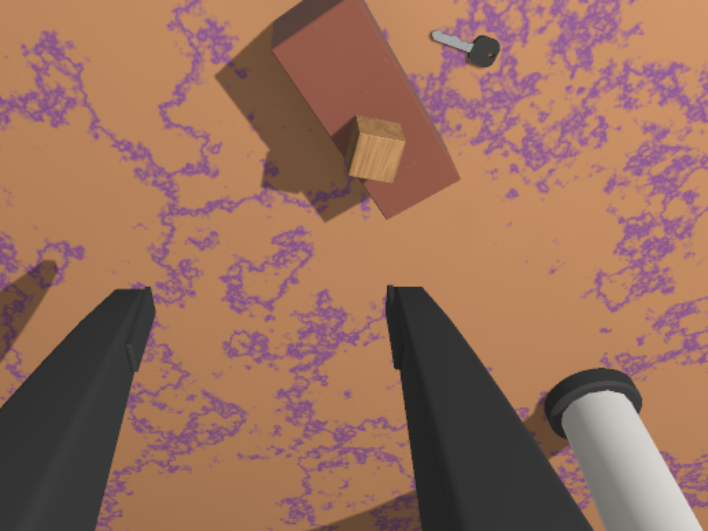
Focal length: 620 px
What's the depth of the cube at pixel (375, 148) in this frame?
358 millimeters.
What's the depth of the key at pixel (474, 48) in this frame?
419 millimeters.
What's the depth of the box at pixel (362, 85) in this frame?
364 millimeters.
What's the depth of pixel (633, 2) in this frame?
414 millimeters.
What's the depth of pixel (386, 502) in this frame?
723 millimeters.
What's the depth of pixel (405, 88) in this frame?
368 millimeters.
